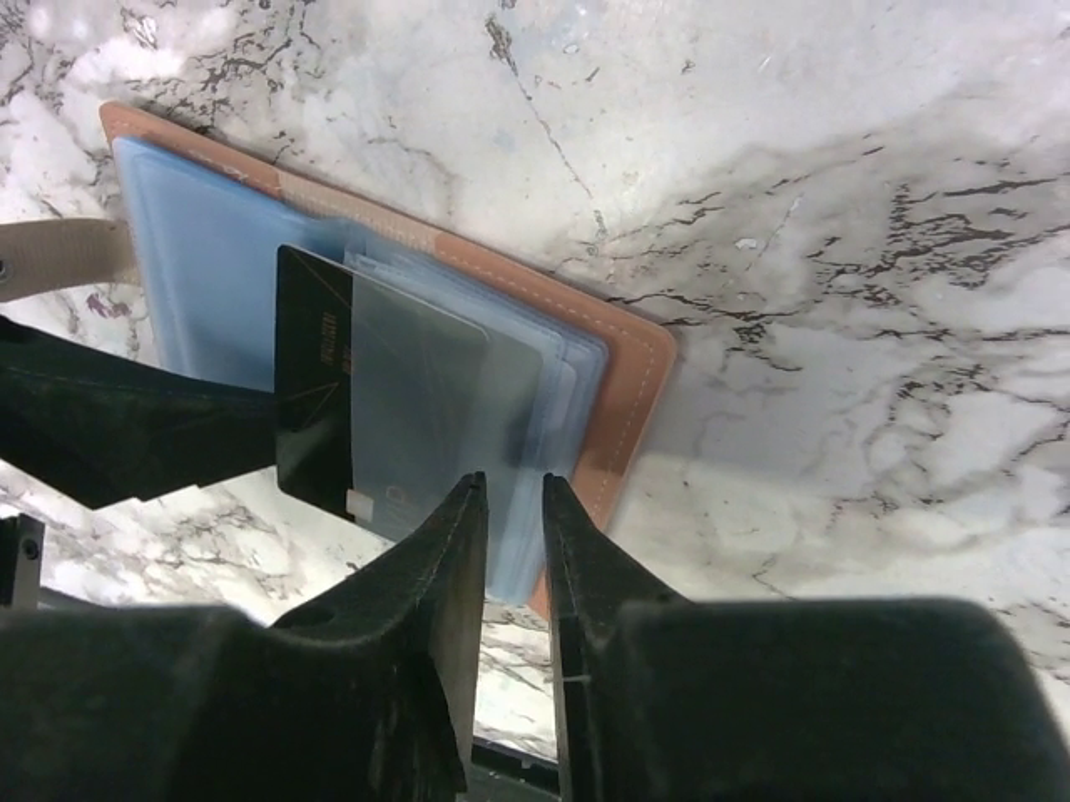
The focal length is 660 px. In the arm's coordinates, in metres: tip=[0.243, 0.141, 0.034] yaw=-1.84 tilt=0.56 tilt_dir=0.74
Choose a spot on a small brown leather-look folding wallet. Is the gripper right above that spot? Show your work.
Small brown leather-look folding wallet: at (641, 346)
Spot straight below the gripper: (539, 461)
Offset right in the image: about 0.021 m
Offset up in the image: about 0.032 m
Image right, in the arm's axes = (cos(yaw), sin(yaw)) = (cos(-1.84), sin(-1.84)) = (-0.266, -0.964)
Image up, in the arm's axes = (-sin(yaw), cos(yaw)) = (0.964, -0.266)
Move = offset right * image right + offset up * image up = 0.021 * (-0.266, -0.964) + 0.032 * (0.964, -0.266) = (0.025, -0.029) m
Goal = tip + move = (0.243, 0.141) + (0.025, -0.029) = (0.268, 0.112) m
Distance to move = sqrt(0.025^2 + (-0.029)^2) = 0.038 m
Lined up (within 0.02 m)? 0.038 >= 0.02, so no
